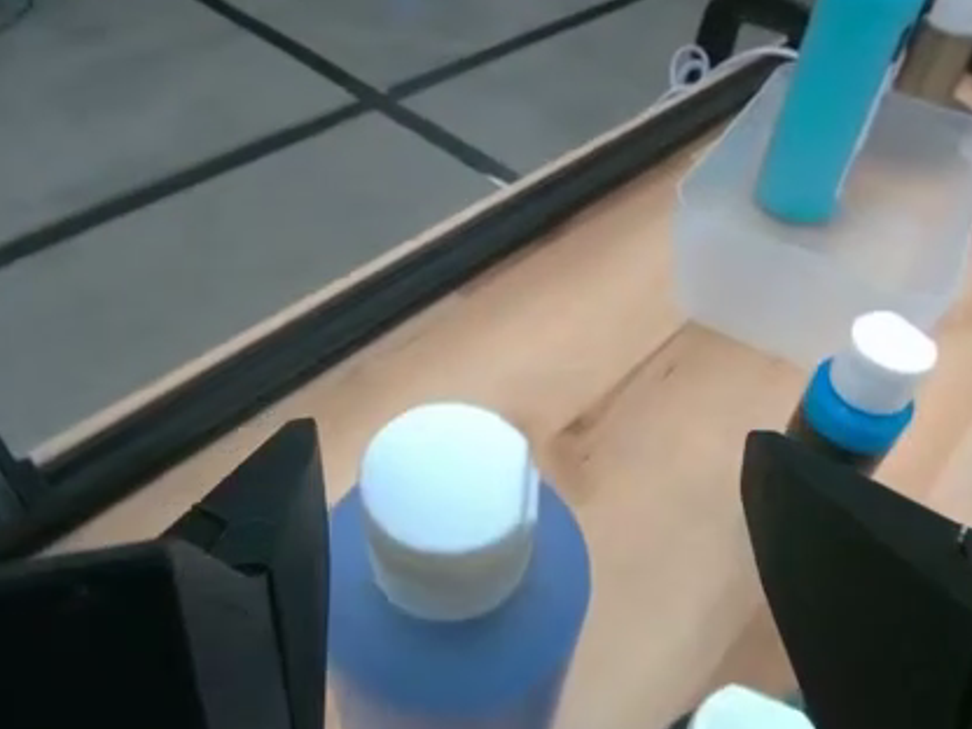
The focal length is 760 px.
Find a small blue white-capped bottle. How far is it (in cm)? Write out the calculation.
Pixel: (856, 407)
Edges: (820, 365), (912, 411)
Size in pixels = sqrt((912 - 820)^2 + (411 - 365)^2) = 103 px
Real size ≈ 3.2 cm
Distance = focal length * real size / size in pixels = 760 * 3.2 / 103 = 23.6 cm
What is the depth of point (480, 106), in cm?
216.1
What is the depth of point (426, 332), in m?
0.357
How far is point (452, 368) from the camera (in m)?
0.343
